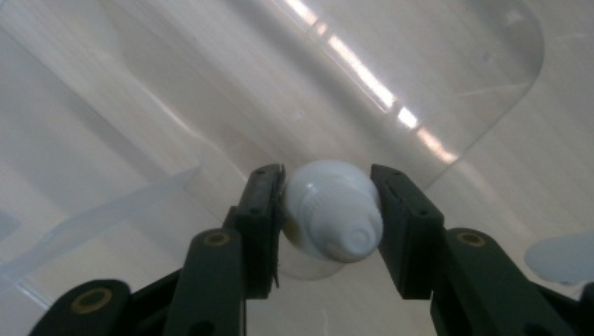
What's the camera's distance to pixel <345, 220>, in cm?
About 7.3 cm.
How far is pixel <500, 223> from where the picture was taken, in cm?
It's roughly 15.6 cm from the lens.
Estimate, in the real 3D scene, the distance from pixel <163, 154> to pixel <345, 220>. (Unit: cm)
Around 11.7 cm, point to point.
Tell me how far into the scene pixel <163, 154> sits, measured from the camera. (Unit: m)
0.156 m or so.
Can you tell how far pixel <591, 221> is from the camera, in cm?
15.4 cm, roughly.
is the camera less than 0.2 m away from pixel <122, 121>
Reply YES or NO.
YES
